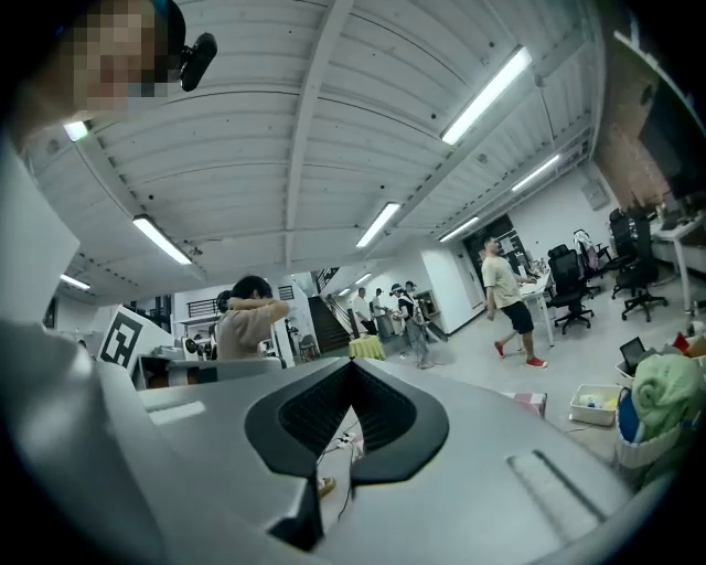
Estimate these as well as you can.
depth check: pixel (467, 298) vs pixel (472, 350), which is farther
pixel (467, 298)

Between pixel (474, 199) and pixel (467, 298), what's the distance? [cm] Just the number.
290

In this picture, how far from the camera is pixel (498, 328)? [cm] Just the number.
285

